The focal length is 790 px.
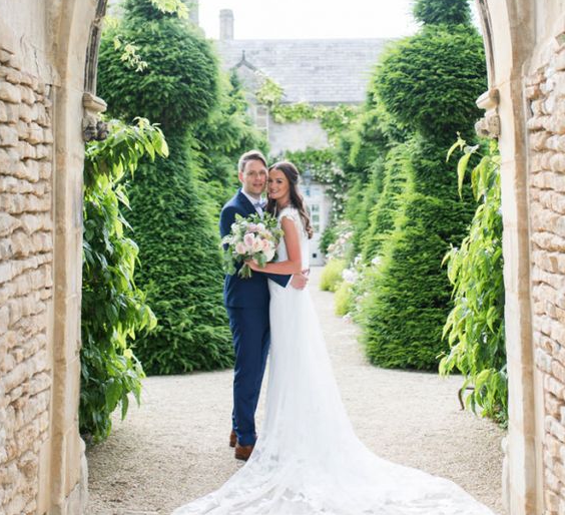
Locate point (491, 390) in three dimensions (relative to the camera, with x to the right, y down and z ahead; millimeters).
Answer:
(1340, 851, 5121)

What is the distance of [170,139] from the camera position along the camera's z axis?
838 cm

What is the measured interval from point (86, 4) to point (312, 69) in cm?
2402

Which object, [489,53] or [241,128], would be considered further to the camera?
[241,128]

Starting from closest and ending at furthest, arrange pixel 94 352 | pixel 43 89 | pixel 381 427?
pixel 43 89 < pixel 94 352 < pixel 381 427

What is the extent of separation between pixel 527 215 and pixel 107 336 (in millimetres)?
2835

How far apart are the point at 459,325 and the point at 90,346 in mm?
2561

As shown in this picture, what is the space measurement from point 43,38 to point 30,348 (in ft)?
4.69

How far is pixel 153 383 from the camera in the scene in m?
7.53

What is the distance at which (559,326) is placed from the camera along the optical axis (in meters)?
3.22

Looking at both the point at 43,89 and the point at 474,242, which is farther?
the point at 474,242

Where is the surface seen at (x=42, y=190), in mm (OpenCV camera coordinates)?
(-1087, -302, 3583)

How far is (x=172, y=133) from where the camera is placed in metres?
8.41

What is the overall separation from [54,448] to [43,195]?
1198 millimetres

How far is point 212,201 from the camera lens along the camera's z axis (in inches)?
346

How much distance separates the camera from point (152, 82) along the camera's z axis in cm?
800

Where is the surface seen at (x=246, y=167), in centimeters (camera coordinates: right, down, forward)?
(-24, -60, 532)

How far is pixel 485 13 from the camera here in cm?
401

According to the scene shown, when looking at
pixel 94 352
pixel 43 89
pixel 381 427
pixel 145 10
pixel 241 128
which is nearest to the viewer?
pixel 43 89

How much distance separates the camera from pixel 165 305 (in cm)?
768

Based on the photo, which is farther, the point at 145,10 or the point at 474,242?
the point at 145,10

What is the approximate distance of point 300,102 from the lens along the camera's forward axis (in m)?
22.6

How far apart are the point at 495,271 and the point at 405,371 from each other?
10.8ft
